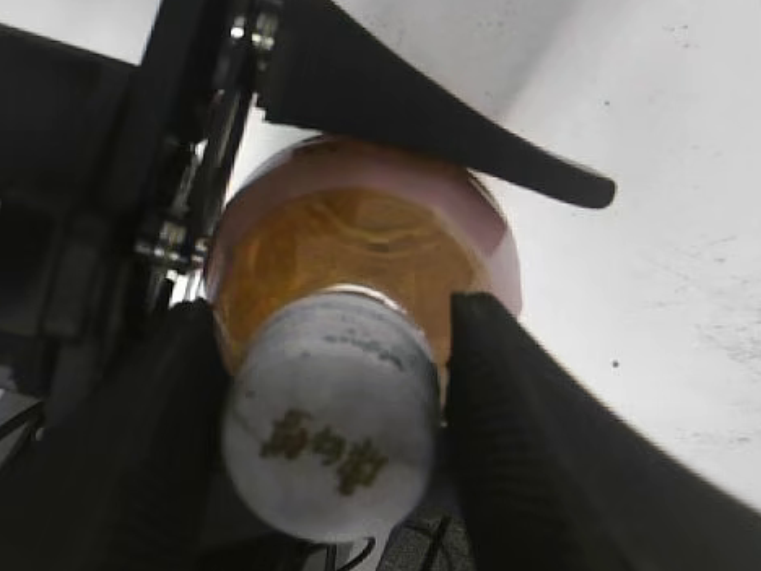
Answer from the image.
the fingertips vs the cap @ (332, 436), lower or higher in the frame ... higher
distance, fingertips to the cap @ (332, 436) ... 1.9 centimeters
